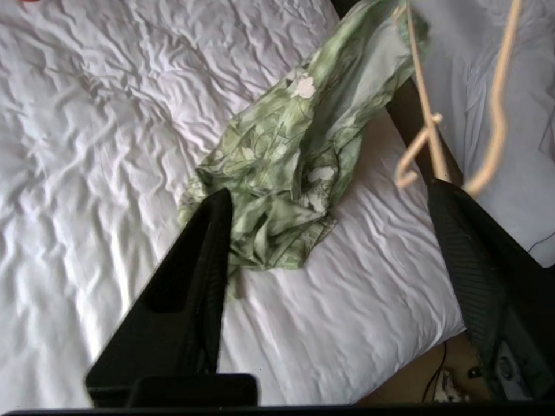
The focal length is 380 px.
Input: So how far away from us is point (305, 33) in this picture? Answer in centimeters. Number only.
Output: 98.4
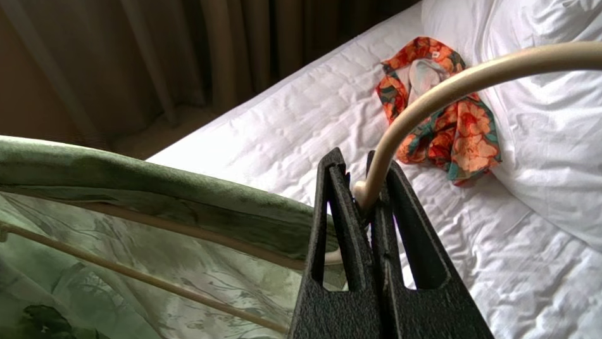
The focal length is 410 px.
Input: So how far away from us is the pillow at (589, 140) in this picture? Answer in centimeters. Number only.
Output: 75.9
